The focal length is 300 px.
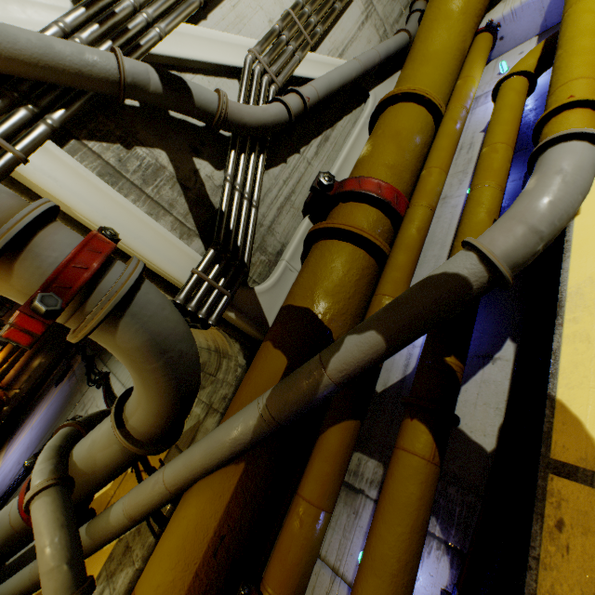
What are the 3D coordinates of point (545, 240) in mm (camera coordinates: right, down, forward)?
(1143, -264, 1373)

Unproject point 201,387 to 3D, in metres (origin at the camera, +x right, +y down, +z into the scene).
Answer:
(-1.10, 1.03, 3.40)

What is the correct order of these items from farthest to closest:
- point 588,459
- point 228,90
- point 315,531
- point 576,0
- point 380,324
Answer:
point 228,90 > point 576,0 > point 315,531 > point 380,324 > point 588,459

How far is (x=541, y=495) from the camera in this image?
1126mm

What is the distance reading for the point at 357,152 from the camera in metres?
3.98

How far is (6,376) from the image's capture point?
47.1ft

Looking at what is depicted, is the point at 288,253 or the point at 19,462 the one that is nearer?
the point at 288,253

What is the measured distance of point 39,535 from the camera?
2.18 metres

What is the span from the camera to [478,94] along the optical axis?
386 centimetres

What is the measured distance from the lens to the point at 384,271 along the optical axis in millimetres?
2496

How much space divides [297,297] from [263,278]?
645 millimetres

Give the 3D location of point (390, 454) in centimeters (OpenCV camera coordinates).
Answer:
(63, 107, 203)

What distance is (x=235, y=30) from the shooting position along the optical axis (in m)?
2.98

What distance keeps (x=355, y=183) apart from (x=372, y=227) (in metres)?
0.49

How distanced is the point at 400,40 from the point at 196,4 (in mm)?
3033

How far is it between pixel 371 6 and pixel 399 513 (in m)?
6.20

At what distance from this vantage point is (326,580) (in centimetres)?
185

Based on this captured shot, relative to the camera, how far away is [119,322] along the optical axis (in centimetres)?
179

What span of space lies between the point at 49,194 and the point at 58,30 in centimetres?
109

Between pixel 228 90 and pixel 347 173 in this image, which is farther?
pixel 347 173

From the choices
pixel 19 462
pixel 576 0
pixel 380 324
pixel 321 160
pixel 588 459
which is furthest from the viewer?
pixel 19 462

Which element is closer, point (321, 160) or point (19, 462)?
point (321, 160)

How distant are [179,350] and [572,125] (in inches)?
103
